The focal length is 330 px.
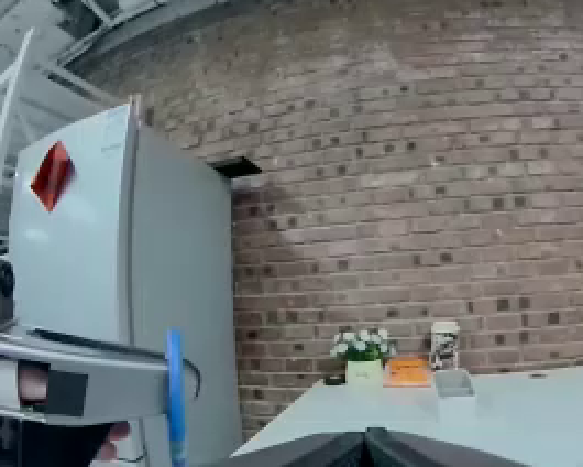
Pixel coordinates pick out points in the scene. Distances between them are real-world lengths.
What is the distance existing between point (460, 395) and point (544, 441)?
0.210m

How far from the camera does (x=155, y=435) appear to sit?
0.741m

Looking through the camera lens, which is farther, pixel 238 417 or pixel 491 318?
pixel 238 417

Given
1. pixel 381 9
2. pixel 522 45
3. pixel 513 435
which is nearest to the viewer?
pixel 513 435

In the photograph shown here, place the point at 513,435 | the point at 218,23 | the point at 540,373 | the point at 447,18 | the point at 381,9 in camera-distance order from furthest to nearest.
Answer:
the point at 218,23 → the point at 381,9 → the point at 447,18 → the point at 540,373 → the point at 513,435

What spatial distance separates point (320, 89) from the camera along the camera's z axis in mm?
1283

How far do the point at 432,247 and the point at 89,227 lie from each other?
995 millimetres

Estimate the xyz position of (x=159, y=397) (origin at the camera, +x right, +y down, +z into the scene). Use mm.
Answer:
(-70, 81, 157)

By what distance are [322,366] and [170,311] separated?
21.68 inches

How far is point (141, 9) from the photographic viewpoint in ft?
5.119

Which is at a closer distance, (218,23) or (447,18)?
(447,18)

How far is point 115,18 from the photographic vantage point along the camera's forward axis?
161.2 cm

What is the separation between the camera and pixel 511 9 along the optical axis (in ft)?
3.408

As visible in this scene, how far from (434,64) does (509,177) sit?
0.521 meters

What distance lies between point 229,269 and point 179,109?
2.751 feet

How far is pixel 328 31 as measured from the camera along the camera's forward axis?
131.7 cm

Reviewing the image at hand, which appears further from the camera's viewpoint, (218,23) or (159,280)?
(218,23)

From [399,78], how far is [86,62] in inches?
77.20

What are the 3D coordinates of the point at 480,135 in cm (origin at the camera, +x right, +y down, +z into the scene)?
(64.5, -36.1, 102.4)

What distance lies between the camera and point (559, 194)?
88.9cm

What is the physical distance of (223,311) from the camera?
115.7 cm

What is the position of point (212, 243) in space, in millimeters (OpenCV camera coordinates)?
(-269, 32, 1141)

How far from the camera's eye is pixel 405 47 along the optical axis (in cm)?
117.9
